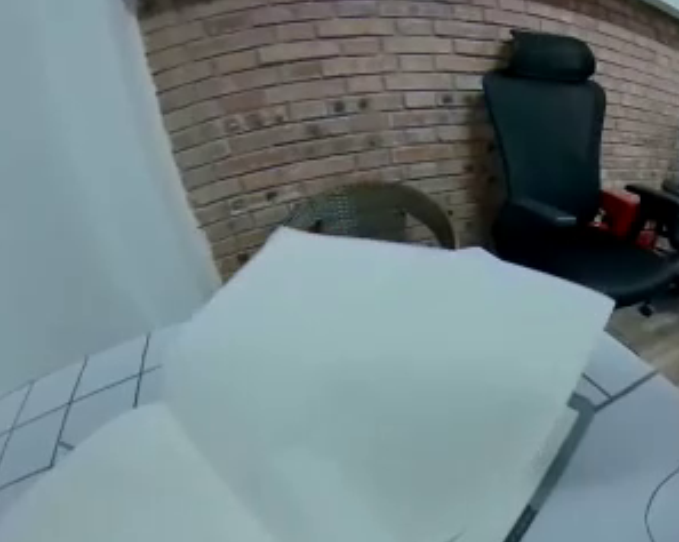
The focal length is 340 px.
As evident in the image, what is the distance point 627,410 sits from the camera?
0.453ft

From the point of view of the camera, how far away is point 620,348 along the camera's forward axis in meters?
0.185

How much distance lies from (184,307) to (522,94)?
50.65 inches

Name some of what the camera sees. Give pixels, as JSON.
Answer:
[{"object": "page", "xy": [366, 373]}]

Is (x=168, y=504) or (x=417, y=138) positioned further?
(x=417, y=138)

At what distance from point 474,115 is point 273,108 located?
0.695 metres

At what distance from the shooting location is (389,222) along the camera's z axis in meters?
1.166

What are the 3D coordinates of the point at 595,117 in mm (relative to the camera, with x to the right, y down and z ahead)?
(901, -646, 1104)

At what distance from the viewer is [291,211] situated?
4.082ft

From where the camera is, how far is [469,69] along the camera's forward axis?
1.177 metres

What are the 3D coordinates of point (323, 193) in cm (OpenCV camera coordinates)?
(-5.5, -25.8, 120.7)

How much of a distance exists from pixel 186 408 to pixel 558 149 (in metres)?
1.386

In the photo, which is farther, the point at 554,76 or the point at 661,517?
the point at 554,76

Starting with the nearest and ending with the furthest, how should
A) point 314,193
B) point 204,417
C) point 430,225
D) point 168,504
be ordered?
point 168,504, point 204,417, point 430,225, point 314,193

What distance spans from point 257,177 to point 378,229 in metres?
0.427

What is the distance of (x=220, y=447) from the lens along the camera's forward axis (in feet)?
0.552

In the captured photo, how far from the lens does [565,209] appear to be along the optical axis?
118.3cm

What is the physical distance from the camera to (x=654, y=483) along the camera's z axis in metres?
0.096
